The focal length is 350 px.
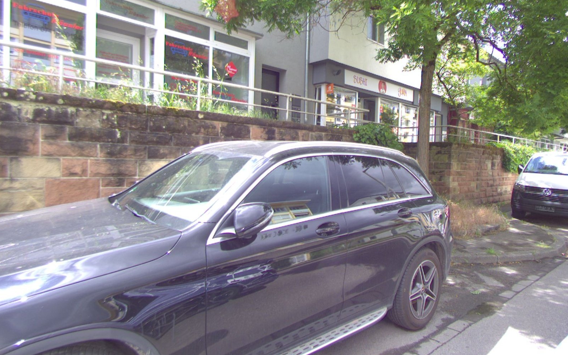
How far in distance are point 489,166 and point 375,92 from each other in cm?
482

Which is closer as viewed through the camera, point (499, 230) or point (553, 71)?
point (553, 71)

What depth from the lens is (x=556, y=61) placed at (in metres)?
5.37

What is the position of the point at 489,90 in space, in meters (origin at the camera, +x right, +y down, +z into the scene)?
(6.10, -2.50, 10.35)

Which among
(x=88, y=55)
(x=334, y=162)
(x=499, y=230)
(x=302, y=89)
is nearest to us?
(x=334, y=162)

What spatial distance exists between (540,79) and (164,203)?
568cm

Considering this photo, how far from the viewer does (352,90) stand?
43.5 ft

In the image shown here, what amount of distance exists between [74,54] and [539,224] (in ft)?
31.4

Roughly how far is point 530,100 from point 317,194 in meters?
3.83

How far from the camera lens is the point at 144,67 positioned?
4.22 metres

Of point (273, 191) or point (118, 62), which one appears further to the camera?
point (118, 62)

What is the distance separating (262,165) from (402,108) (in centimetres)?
1409

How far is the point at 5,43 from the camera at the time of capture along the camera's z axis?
341cm

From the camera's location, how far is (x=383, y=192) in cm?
306

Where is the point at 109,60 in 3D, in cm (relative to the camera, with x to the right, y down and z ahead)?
(-199, -129, 403)

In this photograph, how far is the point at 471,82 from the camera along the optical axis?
11.1 meters

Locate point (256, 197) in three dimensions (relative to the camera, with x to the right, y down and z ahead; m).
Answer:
(-0.27, 0.19, 3.54)

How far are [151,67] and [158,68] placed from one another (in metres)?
0.09

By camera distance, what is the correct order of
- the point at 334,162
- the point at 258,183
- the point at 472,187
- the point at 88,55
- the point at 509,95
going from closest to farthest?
the point at 258,183 < the point at 334,162 < the point at 88,55 < the point at 509,95 < the point at 472,187

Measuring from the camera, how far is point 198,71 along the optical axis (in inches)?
178

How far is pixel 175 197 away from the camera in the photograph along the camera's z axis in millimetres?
3305

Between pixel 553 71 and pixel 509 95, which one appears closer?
pixel 553 71

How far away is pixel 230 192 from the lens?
12.1ft
